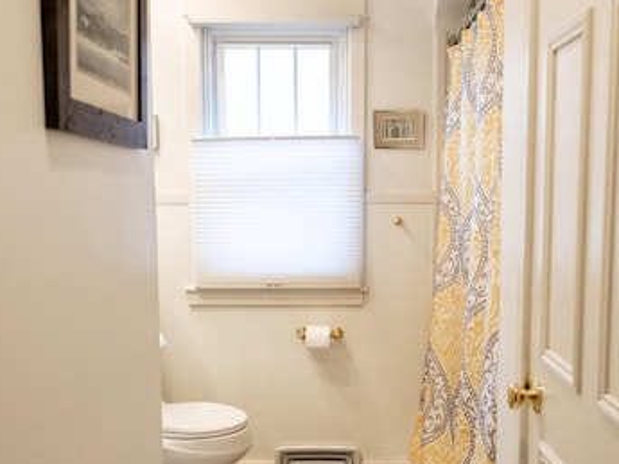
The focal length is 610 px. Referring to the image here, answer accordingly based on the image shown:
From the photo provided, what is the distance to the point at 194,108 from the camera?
289 centimetres

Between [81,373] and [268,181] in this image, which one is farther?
[268,181]

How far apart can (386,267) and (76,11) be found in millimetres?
2105

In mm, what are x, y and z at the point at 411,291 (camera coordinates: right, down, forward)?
(487, 282, 2845)

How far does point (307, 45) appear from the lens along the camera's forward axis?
2.97 m

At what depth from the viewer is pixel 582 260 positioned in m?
1.01

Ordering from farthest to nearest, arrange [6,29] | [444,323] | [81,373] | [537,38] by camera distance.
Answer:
1. [444,323]
2. [537,38]
3. [81,373]
4. [6,29]

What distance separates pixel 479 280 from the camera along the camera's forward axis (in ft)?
6.65

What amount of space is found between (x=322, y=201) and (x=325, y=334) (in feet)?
2.01

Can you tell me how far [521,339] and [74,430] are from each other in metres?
0.91

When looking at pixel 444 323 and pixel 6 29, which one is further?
pixel 444 323

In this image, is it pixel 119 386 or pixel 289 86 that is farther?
pixel 289 86

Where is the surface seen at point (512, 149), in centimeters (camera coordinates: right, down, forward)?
(48, -19, 143)

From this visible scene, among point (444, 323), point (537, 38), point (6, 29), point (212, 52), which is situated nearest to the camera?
point (6, 29)

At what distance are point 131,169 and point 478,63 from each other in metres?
1.40

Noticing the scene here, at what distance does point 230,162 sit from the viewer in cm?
287

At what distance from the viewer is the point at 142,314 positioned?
1211mm

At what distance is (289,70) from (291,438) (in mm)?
1764

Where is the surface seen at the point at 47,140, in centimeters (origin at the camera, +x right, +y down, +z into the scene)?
(-35, -12, 86)

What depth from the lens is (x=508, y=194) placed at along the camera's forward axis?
145cm

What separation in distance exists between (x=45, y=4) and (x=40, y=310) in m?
0.40

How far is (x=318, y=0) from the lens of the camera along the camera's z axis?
2845 millimetres

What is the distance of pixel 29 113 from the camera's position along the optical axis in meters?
0.81
